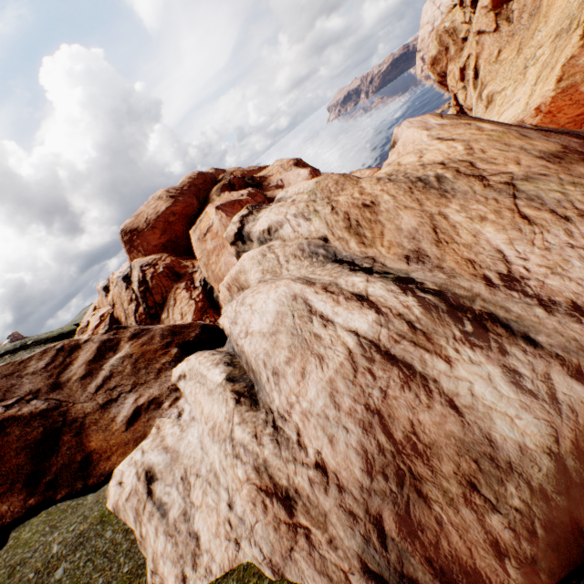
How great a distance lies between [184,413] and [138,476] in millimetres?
928

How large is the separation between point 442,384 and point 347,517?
54.8 inches

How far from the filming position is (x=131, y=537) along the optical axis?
3.14m

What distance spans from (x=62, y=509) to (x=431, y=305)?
518 cm

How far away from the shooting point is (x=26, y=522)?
3.68m

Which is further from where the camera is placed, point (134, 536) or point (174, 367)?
point (174, 367)

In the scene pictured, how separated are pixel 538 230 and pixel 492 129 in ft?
8.00

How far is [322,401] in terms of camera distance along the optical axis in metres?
2.79

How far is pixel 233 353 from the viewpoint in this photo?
170 inches

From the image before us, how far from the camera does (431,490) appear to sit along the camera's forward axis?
7.71 ft

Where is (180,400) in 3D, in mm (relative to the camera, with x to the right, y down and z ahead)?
(-1784, 1726, 4660)

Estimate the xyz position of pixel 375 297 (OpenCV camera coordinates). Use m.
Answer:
(0.92, 0.07, 3.23)

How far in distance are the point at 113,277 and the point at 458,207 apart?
157ft

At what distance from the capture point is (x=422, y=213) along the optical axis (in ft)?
12.8

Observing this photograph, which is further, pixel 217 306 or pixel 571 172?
pixel 217 306

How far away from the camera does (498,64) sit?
27500 mm

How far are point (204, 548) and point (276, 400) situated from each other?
150 cm

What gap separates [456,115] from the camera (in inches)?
220

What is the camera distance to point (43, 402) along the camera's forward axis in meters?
4.93

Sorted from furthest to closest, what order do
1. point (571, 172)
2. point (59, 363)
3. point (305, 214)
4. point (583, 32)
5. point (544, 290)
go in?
point (583, 32) > point (59, 363) > point (305, 214) > point (571, 172) > point (544, 290)

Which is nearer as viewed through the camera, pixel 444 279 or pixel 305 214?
pixel 444 279

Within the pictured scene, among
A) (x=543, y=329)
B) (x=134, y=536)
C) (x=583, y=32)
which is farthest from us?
(x=583, y=32)

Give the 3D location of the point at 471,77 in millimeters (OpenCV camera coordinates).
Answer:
(18326, -21963, 29844)
